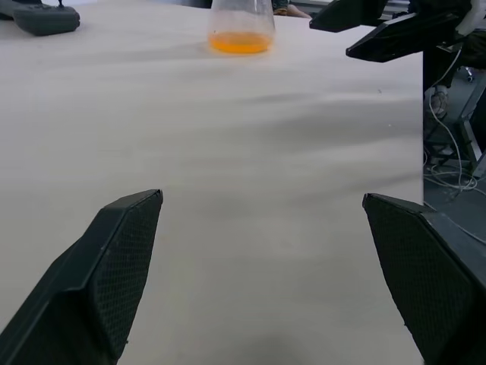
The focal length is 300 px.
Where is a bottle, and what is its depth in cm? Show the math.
Position in the image: (241, 26)
Edges: (209, 26), (274, 26)
Size in pixels = 274 - 209 = 65 px
True size: about 9.4 cm
Distance from the camera = focal length * true size / size in pixels = 300 * 9.4 / 65 = 43.4 cm
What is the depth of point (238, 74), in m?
0.346
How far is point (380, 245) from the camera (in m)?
0.091
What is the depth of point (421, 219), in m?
0.072
